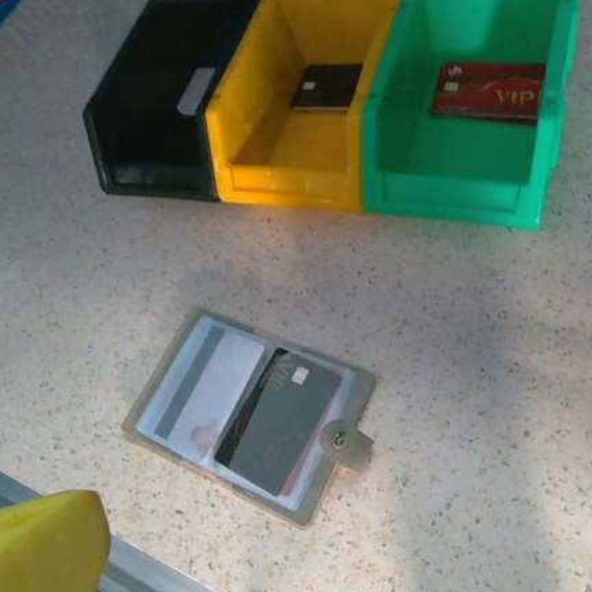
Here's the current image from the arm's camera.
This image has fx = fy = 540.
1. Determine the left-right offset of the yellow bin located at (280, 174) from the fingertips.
Best guess: 6.4 centimeters left.
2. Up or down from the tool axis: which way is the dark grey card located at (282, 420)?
Move the gripper down.
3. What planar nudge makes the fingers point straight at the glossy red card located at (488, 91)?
About 9.6 centimeters right and 4.6 centimeters up.
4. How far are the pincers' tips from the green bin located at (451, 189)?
Around 28.8 centimeters, I'd say.
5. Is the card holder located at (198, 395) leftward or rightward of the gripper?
The card holder? left.
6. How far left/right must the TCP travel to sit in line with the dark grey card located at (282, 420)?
Looks like 5.5 centimeters left.
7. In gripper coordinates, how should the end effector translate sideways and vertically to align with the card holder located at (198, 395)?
It's 11.8 centimeters left and 14.1 centimeters down in the gripper's frame.
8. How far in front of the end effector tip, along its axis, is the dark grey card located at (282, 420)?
21.4 centimeters forward.
